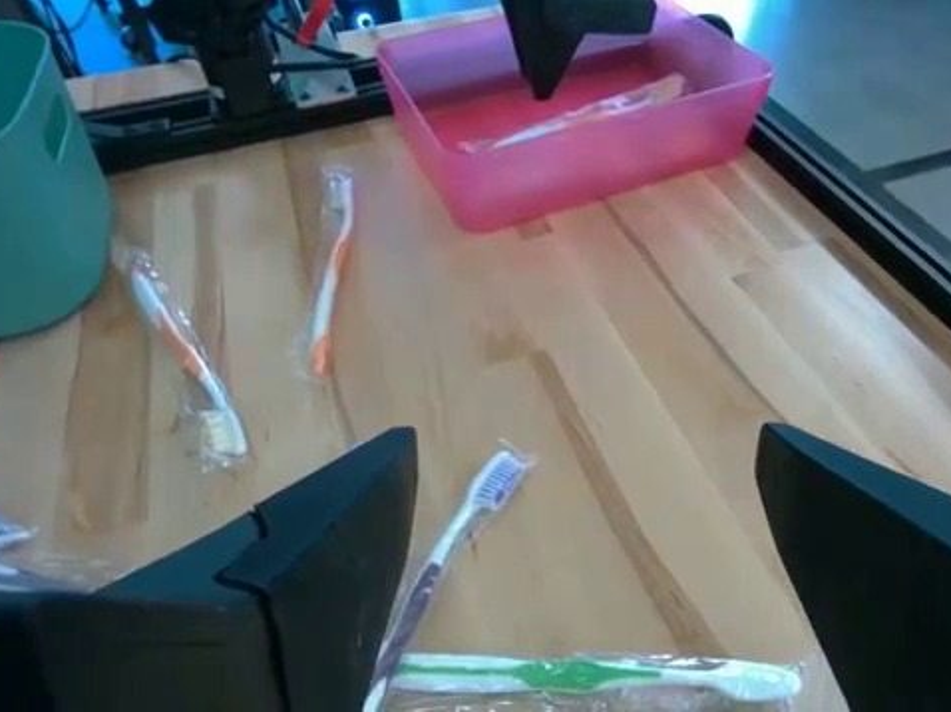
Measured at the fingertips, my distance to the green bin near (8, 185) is 38.1 cm.
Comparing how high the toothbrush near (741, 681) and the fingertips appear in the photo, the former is lower.
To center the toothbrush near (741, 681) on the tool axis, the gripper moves 6.9 cm right and 15.9 cm down.
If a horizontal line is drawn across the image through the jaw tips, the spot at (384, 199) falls above it.
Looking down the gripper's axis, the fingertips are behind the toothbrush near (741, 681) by 9.8 cm.
